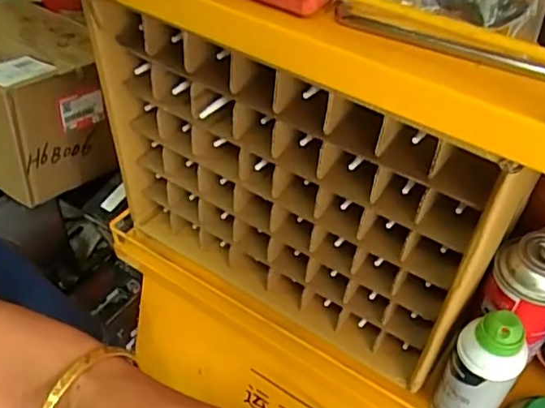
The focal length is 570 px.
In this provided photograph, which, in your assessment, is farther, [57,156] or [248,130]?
[57,156]

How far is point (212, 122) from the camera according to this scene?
51.9 cm

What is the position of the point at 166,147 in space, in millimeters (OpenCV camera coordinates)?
(-100, -53, 558)

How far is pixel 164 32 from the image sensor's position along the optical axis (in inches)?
19.10

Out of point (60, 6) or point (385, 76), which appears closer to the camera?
point (385, 76)

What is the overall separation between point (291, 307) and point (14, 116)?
0.40 m

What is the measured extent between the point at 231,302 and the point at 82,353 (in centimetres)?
36.6

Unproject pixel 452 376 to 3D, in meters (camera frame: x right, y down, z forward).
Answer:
(0.147, 0.141, 0.453)

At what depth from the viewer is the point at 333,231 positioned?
19.43 inches

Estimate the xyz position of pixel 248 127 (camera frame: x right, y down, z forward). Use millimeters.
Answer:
(-20, -64, 496)

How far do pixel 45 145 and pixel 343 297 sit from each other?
1.438 feet

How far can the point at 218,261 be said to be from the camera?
2.093 feet

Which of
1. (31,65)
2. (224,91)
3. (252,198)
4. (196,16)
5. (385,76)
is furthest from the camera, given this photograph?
(31,65)

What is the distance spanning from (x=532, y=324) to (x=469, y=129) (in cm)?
23.0

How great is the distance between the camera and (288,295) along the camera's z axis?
0.58 m

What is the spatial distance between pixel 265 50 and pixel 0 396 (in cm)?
21.9

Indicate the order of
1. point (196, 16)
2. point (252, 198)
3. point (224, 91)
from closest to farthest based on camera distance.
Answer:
point (196, 16) < point (224, 91) < point (252, 198)

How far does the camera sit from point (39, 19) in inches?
33.49

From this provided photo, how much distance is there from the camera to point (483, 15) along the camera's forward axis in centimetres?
30.3

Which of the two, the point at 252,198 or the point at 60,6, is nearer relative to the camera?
the point at 252,198

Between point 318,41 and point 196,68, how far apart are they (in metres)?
0.20

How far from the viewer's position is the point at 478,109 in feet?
0.91

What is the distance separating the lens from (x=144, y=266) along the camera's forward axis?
2.138ft
